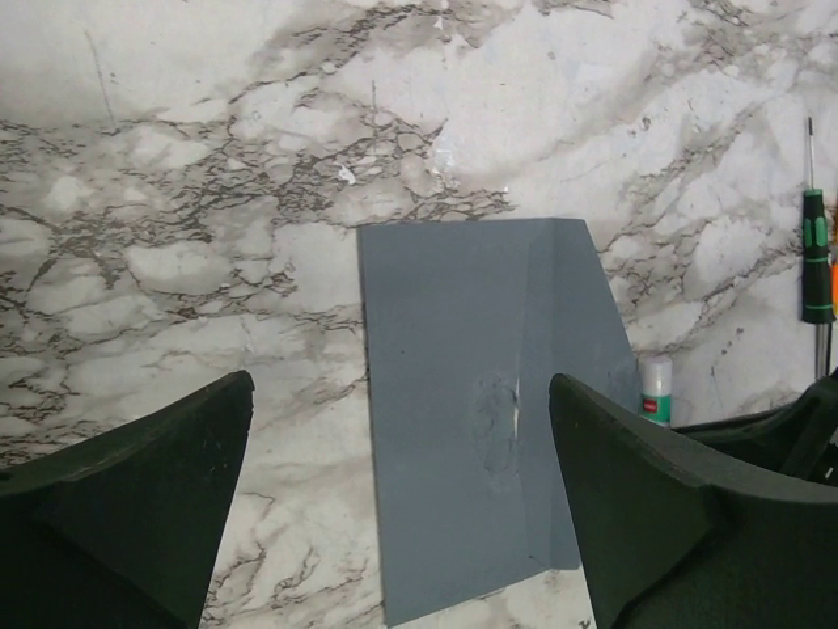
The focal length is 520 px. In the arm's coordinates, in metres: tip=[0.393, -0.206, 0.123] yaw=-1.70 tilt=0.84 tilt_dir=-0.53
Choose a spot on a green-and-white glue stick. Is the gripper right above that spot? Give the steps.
Green-and-white glue stick: pixel (656, 367)
Spot straight below the gripper: (320, 336)
Offset right in the picture: about 0.209 m
Offset up in the picture: about -0.029 m
Picture right, in the arm's axes = (cos(yaw), sin(yaw)) = (cos(-1.70), sin(-1.70)) = (-0.129, -0.992)
Picture up, in the arm's axes = (-sin(yaw), cos(yaw)) = (0.992, -0.129)
Move = offset right * picture right + offset up * picture up = 0.209 * (-0.129, -0.992) + (-0.029) * (0.992, -0.129) = (-0.056, -0.204) m
Goal = tip + move = (0.393, -0.206) + (-0.056, -0.204) = (0.337, -0.410) m
Length of the move = sqrt((-0.056)^2 + (-0.204)^2) = 0.212 m
Lined up (within 0.02 m)? 0.212 >= 0.02, so no
